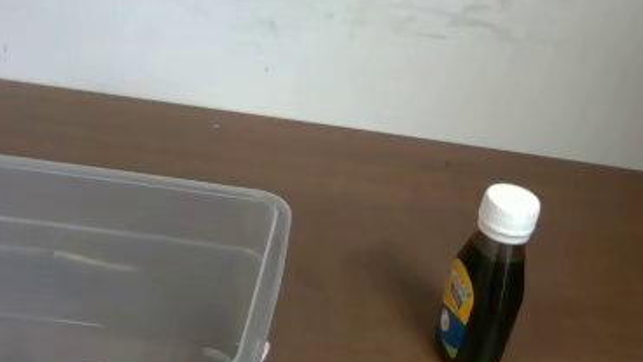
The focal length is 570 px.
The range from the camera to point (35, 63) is 63.2 centimeters.
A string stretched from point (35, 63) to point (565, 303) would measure 57.3 centimeters.
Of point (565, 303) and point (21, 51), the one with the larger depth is point (21, 51).
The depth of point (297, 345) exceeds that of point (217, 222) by 4.5 centimeters.
